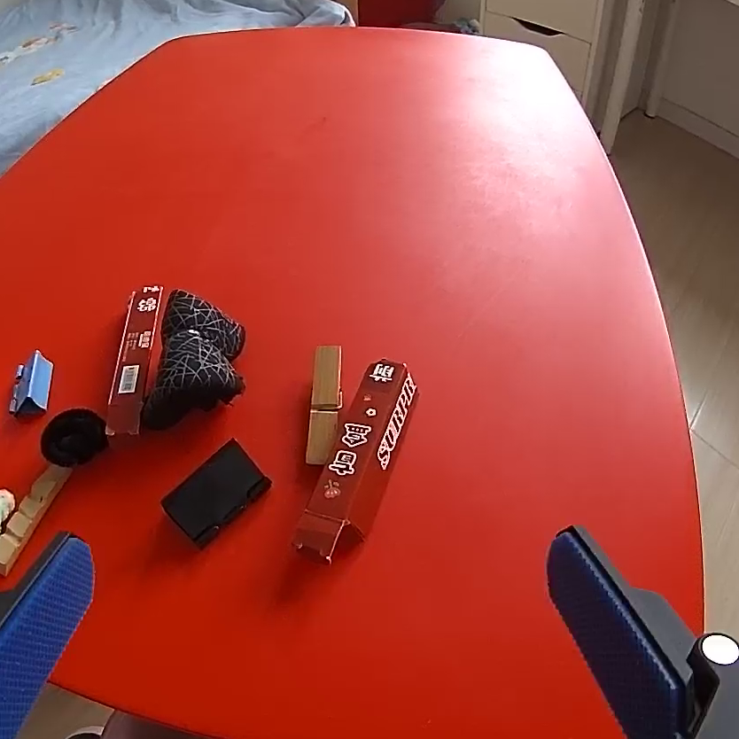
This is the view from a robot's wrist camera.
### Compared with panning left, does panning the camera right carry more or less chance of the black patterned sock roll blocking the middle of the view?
less

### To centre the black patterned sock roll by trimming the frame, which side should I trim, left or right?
right

